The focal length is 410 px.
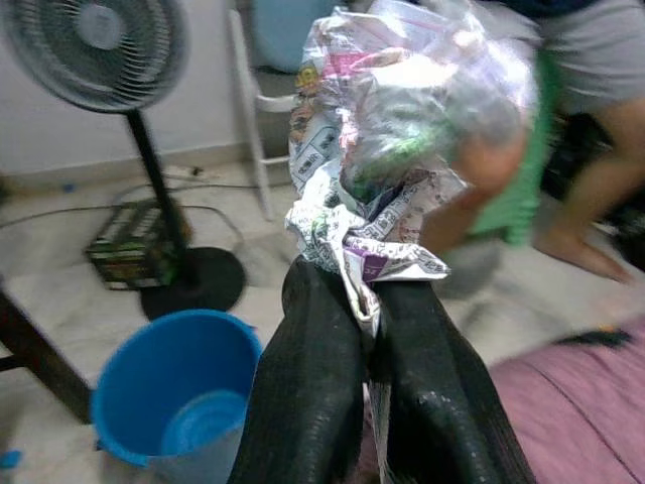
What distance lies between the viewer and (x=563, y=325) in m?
0.951

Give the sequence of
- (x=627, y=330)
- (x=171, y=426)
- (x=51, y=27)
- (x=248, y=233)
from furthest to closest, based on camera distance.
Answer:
(x=248, y=233) > (x=171, y=426) > (x=51, y=27) > (x=627, y=330)

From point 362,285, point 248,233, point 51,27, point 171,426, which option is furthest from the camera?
point 248,233

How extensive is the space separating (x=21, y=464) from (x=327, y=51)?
3.508ft

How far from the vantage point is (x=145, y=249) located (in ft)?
3.340

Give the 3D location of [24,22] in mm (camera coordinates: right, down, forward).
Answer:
(-429, -315, 599)

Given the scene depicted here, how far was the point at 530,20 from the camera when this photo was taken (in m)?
0.777

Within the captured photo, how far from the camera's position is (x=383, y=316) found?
0.068 metres

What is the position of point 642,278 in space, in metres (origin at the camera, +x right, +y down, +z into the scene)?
(0.809, 0.098, 1.029)

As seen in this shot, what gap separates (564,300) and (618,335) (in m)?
0.586

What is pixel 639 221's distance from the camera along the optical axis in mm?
1036

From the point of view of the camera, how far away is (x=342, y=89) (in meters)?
0.096

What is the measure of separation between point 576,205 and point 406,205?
3.453ft

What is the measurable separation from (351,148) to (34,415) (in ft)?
3.594

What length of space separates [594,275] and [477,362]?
3.915 ft

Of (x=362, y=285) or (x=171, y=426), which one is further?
(x=171, y=426)

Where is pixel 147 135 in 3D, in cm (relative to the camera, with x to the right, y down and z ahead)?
(-35.5, -21.3, 84.3)

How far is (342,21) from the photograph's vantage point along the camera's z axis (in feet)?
0.333

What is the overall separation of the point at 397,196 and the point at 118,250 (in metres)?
1.067

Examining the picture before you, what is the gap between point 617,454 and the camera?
0.350m

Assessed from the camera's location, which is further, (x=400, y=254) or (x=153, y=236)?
(x=153, y=236)

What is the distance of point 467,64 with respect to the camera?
81mm
